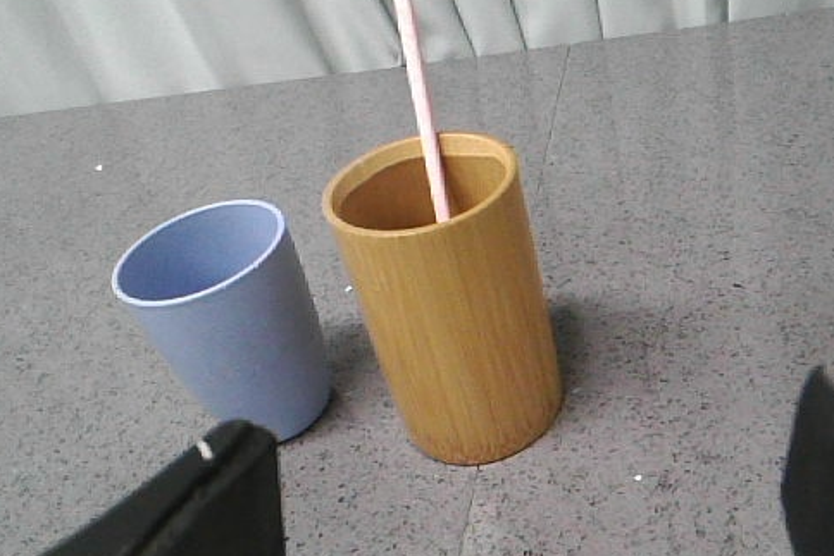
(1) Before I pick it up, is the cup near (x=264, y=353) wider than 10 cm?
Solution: nope
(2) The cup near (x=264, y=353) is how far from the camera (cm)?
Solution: 38.3
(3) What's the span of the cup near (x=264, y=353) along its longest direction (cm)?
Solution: 11.9
